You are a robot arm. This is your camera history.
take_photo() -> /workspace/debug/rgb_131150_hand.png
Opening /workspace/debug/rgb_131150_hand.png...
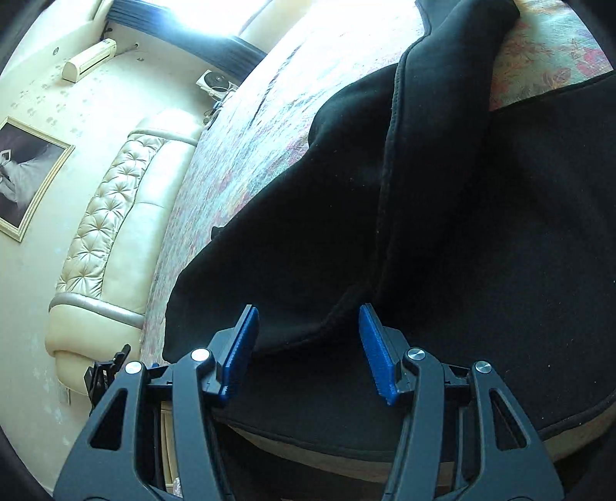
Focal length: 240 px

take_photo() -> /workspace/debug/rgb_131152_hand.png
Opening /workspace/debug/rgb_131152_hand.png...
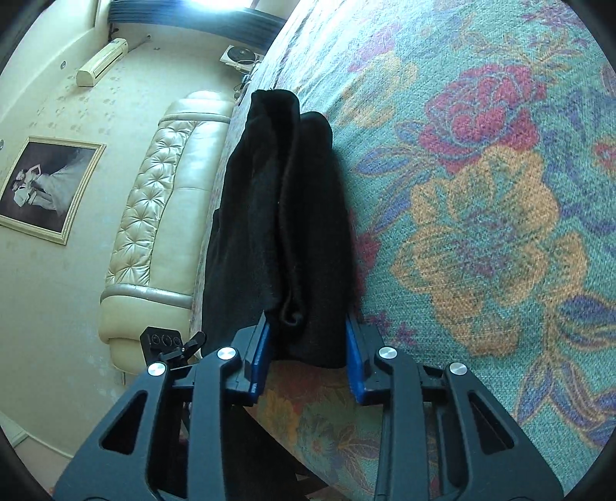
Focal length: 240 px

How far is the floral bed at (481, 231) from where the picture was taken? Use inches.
2.5 inches
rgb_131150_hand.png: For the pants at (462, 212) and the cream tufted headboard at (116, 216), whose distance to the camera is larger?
the cream tufted headboard
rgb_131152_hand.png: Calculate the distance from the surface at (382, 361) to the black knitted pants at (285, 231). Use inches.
3.1 inches
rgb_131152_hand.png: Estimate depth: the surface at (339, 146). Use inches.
6.0 inches
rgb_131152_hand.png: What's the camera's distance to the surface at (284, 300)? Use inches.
4.6 inches
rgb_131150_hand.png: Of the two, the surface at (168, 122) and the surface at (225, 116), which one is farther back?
the surface at (168, 122)
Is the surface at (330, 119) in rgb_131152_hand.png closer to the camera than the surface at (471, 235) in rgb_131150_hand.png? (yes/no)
no
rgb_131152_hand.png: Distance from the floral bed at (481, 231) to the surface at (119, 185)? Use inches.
82.6 inches
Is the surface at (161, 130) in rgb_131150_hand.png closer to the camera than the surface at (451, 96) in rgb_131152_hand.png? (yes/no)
no
